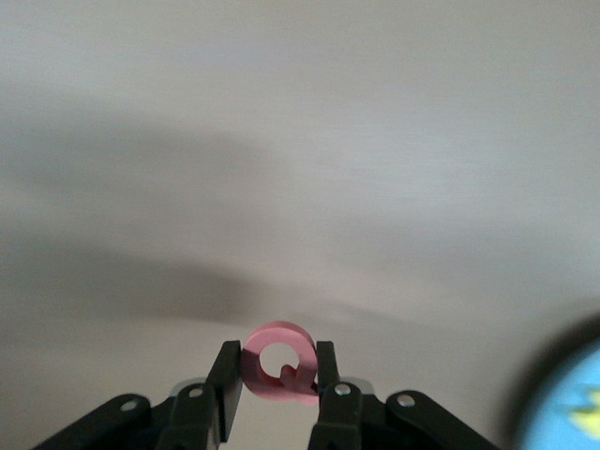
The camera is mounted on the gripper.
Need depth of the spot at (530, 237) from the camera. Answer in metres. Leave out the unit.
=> 0.234
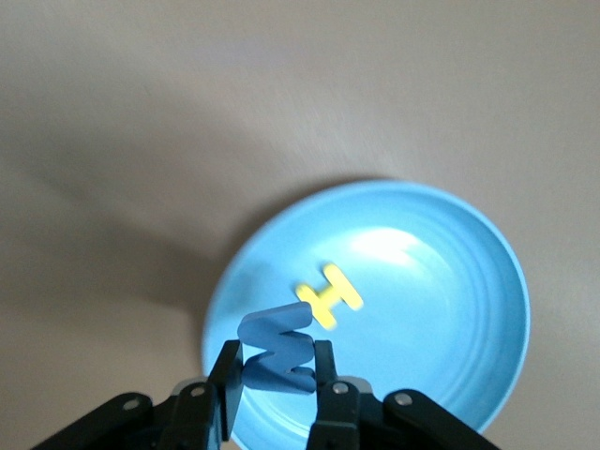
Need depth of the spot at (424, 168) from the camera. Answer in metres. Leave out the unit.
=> 0.217
